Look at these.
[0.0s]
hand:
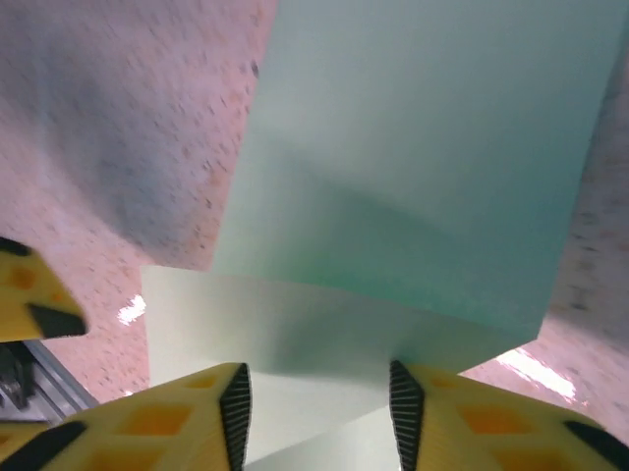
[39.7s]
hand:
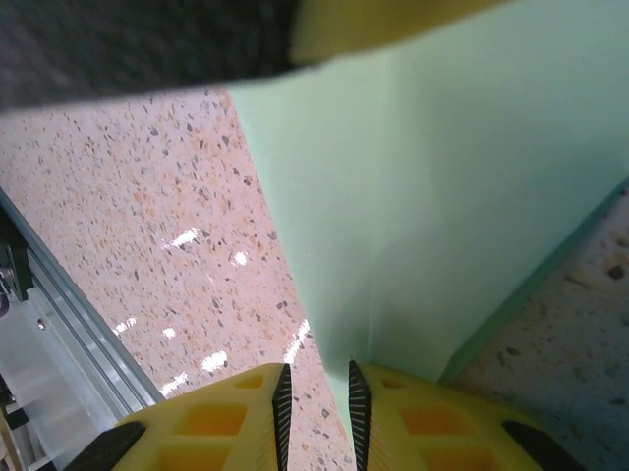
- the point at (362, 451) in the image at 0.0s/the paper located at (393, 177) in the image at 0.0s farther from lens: point at (362, 451) in the image at 0.0s
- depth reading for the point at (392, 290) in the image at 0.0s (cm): 12
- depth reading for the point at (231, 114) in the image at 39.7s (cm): 10
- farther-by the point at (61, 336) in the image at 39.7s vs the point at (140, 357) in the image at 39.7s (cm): 9
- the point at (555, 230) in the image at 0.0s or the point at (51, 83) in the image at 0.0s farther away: point at (51, 83) in the image at 0.0s
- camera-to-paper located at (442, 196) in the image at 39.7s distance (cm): 7
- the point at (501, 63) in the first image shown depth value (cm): 10
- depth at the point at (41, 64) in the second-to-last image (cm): 22
